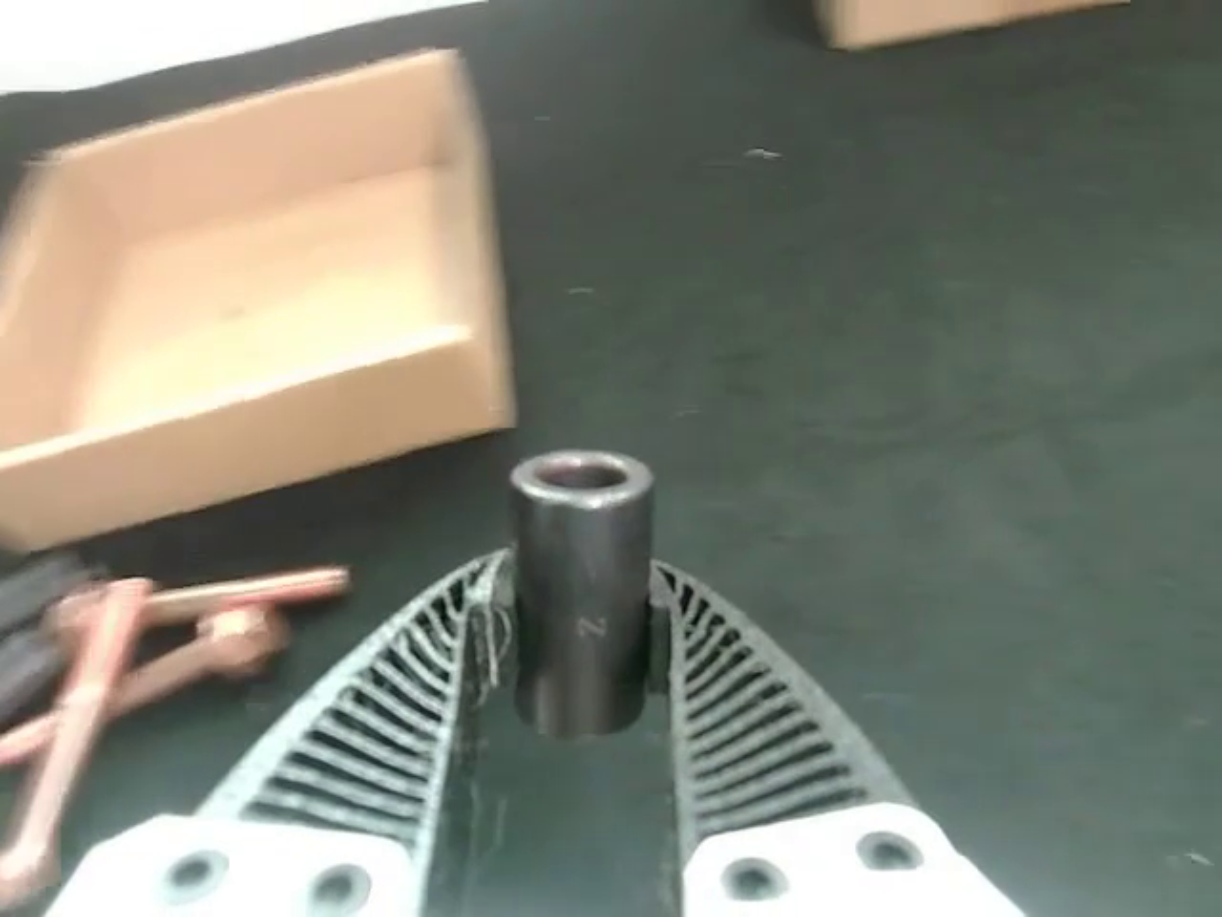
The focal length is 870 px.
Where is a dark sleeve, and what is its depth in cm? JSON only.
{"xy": [585, 553], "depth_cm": 11.3}
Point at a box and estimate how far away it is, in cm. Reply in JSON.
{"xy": [247, 323], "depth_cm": 33.3}
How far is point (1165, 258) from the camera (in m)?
0.252
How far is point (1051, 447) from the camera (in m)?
0.225
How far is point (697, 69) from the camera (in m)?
0.371
